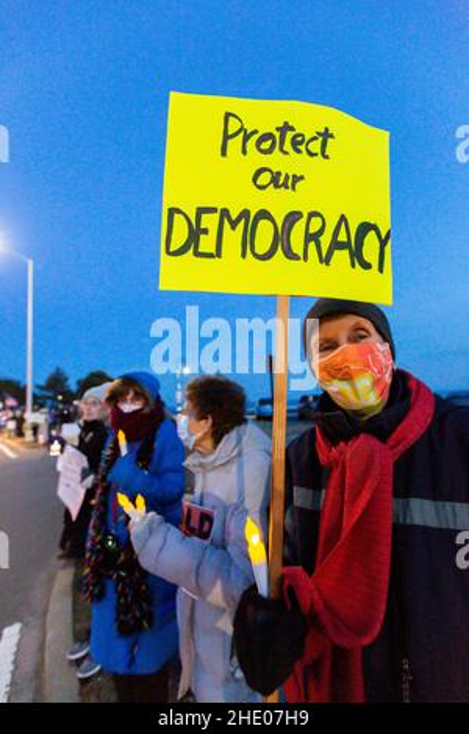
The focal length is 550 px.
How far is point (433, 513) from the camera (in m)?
1.160
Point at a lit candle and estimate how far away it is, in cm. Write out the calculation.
Pixel: (257, 556)
Endpoints: (249, 517), (266, 597)
Size in pixels = sqrt((266 - 249)**2 + (597 - 517)**2) = 82 px
Physical size ~ 15.8 cm
Depth = focal length * physical size / size in pixels = 550 * 15.8 / 82 = 106.0 cm
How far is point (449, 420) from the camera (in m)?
1.222
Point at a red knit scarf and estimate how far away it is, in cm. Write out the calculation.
Pixel: (352, 558)
Endpoints: (318, 698), (402, 370)
Size in pixels = sqrt((402 - 318)**2 + (698 - 370)**2) = 339 px
Physical size ~ 72.0 cm
Depth = focal length * physical size / size in pixels = 550 * 72.0 / 339 = 116.8 cm
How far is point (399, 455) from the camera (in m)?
1.191
